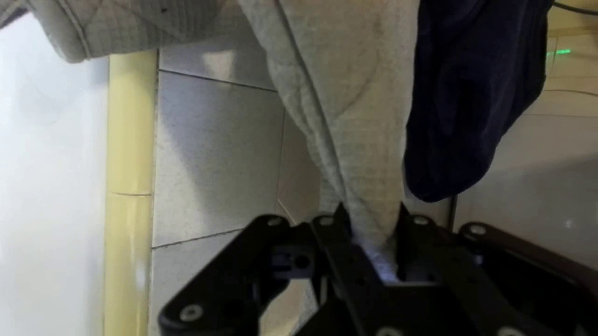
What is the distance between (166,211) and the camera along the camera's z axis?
213 millimetres

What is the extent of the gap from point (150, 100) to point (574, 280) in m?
0.202

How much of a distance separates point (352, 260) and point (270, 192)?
0.189 m

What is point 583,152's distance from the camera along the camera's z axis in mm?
527

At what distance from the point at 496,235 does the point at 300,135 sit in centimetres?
19.9

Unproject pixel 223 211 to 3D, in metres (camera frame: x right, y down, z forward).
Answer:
(-0.056, 0.030, 0.247)

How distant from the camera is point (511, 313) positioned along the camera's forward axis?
75 mm

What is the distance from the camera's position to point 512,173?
0.588 metres

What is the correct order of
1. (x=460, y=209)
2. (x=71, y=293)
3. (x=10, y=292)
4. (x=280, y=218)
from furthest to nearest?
(x=460, y=209), (x=10, y=292), (x=71, y=293), (x=280, y=218)

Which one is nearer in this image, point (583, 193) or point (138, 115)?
point (138, 115)

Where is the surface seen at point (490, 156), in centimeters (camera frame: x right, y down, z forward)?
(23.6, -1.6, 42.9)

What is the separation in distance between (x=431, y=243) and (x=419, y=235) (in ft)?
0.035

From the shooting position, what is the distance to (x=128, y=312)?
0.687 ft

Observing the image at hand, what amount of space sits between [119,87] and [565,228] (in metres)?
0.656

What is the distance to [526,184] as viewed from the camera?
57.8 centimetres

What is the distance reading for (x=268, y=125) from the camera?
0.267 meters

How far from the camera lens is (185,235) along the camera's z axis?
0.226 metres

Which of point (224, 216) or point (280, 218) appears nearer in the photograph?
point (280, 218)

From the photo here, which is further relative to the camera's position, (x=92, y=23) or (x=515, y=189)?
(x=515, y=189)

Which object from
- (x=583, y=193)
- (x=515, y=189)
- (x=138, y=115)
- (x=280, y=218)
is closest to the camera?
(x=280, y=218)

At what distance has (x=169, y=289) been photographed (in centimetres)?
22.5

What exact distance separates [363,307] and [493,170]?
0.622 meters

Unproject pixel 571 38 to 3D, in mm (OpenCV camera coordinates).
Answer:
(685, -336, 873)
